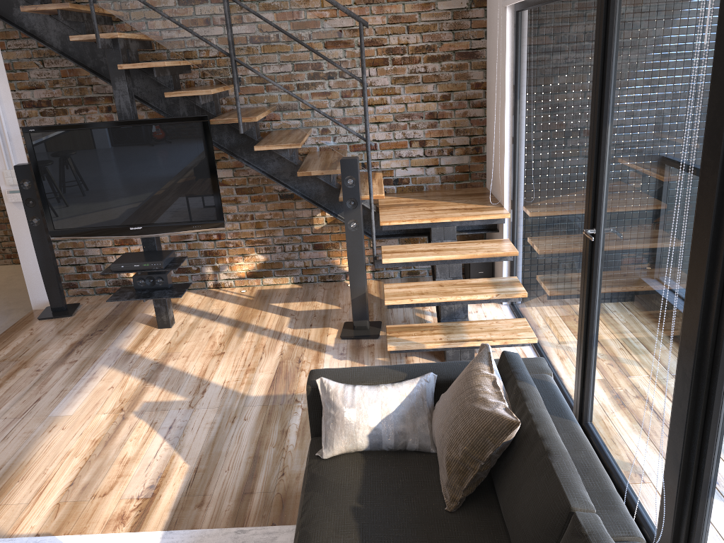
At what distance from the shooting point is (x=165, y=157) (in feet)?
13.3

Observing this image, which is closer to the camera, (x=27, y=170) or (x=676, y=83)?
(x=676, y=83)

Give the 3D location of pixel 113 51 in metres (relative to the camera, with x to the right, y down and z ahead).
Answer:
(-1.58, -1.46, 3.98)

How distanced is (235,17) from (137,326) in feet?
7.67

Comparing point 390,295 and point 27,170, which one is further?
point 27,170

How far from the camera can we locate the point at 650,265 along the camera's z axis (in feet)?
7.45

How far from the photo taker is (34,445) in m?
3.29

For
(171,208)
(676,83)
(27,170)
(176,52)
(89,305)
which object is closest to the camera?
(676,83)

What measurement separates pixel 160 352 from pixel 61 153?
56.9 inches

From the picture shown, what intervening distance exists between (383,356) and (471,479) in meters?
1.94

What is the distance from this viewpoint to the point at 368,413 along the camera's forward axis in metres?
2.37

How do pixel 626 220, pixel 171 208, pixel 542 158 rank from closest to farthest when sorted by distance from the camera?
pixel 626 220, pixel 542 158, pixel 171 208

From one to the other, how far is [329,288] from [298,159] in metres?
1.14

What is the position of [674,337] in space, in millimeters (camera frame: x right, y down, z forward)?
(1056, 191, 2121)

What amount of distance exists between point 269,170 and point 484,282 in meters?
1.76

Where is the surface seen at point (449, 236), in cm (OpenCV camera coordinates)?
(61, -31, 437)

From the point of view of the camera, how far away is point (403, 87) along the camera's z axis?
15.8 feet

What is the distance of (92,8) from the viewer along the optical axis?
146 inches

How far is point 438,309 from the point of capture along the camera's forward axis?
14.0ft

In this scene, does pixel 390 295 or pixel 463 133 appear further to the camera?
pixel 463 133

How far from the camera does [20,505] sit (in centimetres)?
283

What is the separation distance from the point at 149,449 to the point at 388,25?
3379 millimetres

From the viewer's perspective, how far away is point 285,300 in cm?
503
